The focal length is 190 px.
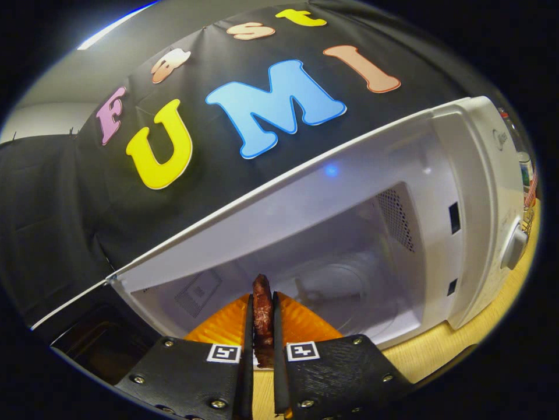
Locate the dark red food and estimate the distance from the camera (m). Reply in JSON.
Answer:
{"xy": [262, 309], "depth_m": 0.107}

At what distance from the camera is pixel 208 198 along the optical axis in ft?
1.657

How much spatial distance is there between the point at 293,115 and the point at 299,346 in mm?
519

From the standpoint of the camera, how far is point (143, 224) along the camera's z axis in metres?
0.548

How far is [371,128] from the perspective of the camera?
1.381 ft

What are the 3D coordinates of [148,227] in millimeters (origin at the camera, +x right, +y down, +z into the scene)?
(-454, 67, 548)

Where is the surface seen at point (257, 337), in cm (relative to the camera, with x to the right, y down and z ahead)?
(-1.1, 8.2, 8.5)

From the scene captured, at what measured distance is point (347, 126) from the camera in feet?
1.410

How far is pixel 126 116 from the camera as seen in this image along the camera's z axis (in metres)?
0.520

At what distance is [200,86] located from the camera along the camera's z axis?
1.524 feet

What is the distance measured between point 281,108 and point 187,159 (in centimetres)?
31.6

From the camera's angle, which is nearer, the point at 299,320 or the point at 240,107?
the point at 299,320

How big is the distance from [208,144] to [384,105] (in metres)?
0.524

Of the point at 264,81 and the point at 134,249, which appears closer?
the point at 264,81

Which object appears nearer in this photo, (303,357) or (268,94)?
(303,357)

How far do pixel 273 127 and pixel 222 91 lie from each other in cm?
22.7

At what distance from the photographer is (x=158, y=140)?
0.505 meters

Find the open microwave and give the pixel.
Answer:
(473, 192)

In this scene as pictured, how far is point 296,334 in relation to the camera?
0.080m
